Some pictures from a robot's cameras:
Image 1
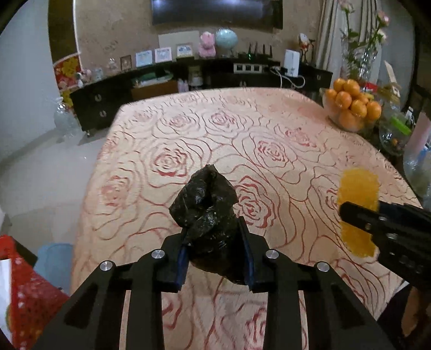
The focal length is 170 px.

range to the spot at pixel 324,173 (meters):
0.25
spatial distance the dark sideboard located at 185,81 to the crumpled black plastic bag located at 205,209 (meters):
1.50
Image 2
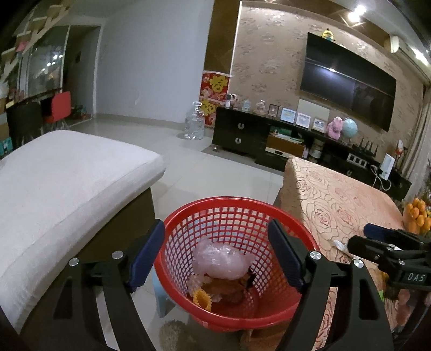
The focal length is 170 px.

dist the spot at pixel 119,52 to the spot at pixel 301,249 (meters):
3.25
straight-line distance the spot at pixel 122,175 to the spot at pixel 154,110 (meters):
2.19
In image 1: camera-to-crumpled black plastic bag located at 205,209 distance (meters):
0.09
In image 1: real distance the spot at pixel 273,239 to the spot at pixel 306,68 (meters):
1.76
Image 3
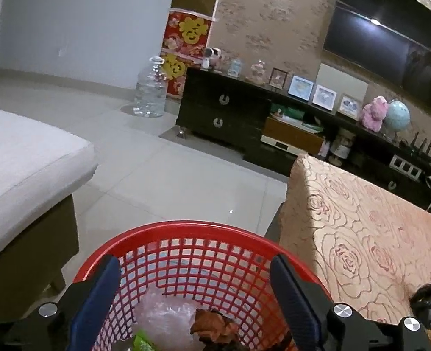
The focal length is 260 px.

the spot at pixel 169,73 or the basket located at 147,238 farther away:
spot at pixel 169,73
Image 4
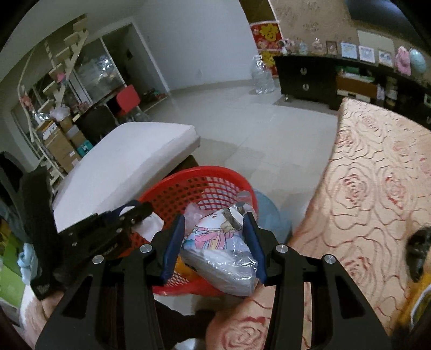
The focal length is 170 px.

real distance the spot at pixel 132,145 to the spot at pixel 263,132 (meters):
0.87
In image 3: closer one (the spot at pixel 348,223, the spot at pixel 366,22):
spot at pixel 348,223
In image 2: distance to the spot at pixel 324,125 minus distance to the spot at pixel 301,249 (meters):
1.14
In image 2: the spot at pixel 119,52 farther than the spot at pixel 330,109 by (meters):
0.46
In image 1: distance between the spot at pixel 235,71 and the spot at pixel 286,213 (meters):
1.27
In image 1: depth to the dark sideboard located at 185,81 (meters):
1.32
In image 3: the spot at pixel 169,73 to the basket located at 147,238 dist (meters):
1.87
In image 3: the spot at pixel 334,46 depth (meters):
1.42
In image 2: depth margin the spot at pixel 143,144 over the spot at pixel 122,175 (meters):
1.28
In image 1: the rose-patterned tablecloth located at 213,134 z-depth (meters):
0.33
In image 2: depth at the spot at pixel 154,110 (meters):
2.17
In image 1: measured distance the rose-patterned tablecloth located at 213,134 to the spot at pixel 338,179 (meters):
0.24
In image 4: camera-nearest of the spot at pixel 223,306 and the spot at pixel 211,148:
spot at pixel 223,306
